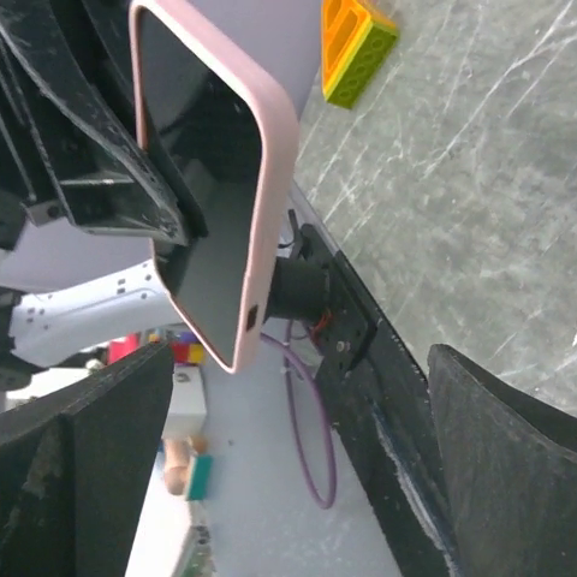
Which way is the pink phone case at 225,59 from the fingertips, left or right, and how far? 1.9 cm left
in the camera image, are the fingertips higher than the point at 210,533 yes
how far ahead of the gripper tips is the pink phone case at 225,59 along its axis 5.2 cm
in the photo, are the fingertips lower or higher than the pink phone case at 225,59 lower
